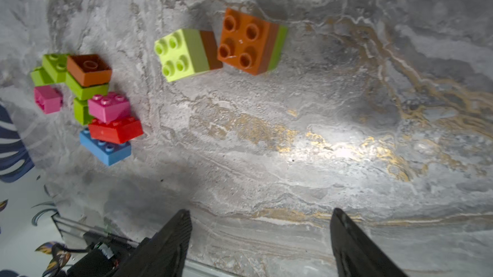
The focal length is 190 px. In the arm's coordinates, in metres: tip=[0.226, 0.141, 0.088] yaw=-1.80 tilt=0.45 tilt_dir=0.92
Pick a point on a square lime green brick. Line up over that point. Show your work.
Square lime green brick: at (178, 49)
Going straight down, the gripper lands at: (299, 149)
Gap right in the image ≈ -0.087 m
Gap up in the image ≈ 0.077 m
Image right, in the arm's axes = (cos(yaw), sin(yaw)) = (cos(-1.80), sin(-1.80)) = (-0.227, -0.974)
Image up, in the arm's axes = (-sin(yaw), cos(yaw)) = (0.974, -0.227)
Move = gap right × image right + gap up × image up = -0.087 × (-0.227, -0.974) + 0.077 × (0.974, -0.227) = (0.095, 0.067) m
Goal = tip + move = (0.226, 0.141) + (0.095, 0.067) = (0.321, 0.208) m
Distance to move = √(0.095² + 0.067²) = 0.116 m
Lined up before moving (within 0.02 m)? 0.116 ≥ 0.02, so no
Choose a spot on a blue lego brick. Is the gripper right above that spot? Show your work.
Blue lego brick: at (109, 152)
Going straight down, the gripper lands at: (299, 149)
Gap right in the image ≈ -0.249 m
Gap up in the image ≈ -0.045 m
Image right, in the arm's axes = (cos(yaw), sin(yaw)) = (cos(-1.80), sin(-1.80)) = (-0.227, -0.974)
Image up, in the arm's axes = (-sin(yaw), cos(yaw)) = (0.974, -0.227)
Move = gap right × image right + gap up × image up = -0.249 × (-0.227, -0.974) + (-0.045) × (0.974, -0.227) = (0.013, 0.253) m
Goal = tip + move = (0.226, 0.141) + (0.013, 0.253) = (0.239, 0.394) m
Distance to move = √(0.013² + 0.253²) = 0.253 m
Lined up (within 0.02 m)? 0.253 ≥ 0.02, so no
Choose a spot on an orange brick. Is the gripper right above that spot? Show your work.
Orange brick: at (88, 69)
Going straight down, the gripper lands at: (299, 149)
Gap right in the image ≈ -0.257 m
Gap up in the image ≈ 0.057 m
Image right, in the arm's axes = (cos(yaw), sin(yaw)) = (cos(-1.80), sin(-1.80)) = (-0.227, -0.974)
Image up, in the arm's axes = (-sin(yaw), cos(yaw)) = (0.974, -0.227)
Move = gap right × image right + gap up × image up = -0.257 × (-0.227, -0.974) + 0.057 × (0.974, -0.227) = (0.114, 0.237) m
Goal = tip + move = (0.226, 0.141) + (0.114, 0.237) = (0.340, 0.378) m
Distance to move = √(0.114² + 0.237²) = 0.263 m
Lined up (within 0.02 m)? 0.263 ≥ 0.02, so no
